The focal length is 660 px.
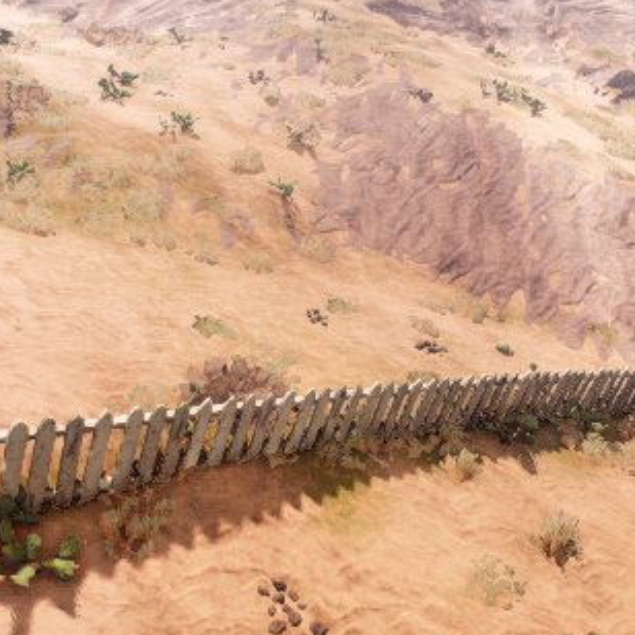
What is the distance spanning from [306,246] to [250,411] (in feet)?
23.7

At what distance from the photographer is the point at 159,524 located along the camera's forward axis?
6.31 m

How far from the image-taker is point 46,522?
19.7ft

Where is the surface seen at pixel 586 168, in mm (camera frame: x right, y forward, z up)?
(7429, 17795, 4159)

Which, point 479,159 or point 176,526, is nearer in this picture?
point 176,526

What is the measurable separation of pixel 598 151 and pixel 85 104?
14.3 m

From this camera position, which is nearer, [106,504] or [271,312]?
[106,504]

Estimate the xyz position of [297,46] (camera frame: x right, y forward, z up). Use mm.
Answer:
(-610, 20699, 8708)

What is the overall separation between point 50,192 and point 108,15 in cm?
1896

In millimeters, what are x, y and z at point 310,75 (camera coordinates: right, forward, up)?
(-199, 19196, 7209)

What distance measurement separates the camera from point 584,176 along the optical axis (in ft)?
57.4

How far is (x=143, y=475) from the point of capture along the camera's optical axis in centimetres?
656

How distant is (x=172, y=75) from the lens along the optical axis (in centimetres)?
1817

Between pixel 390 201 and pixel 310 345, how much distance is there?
687 cm

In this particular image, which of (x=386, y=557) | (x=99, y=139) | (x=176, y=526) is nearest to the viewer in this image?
(x=176, y=526)

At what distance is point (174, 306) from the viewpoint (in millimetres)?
10085

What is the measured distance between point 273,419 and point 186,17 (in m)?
21.3

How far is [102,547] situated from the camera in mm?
5977

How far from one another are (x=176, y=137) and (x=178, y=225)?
3328 mm

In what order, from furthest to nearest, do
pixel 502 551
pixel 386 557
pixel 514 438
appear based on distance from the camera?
1. pixel 514 438
2. pixel 502 551
3. pixel 386 557

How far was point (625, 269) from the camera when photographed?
51.8 ft

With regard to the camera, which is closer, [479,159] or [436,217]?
[436,217]

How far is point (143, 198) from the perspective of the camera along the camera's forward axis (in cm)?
1268
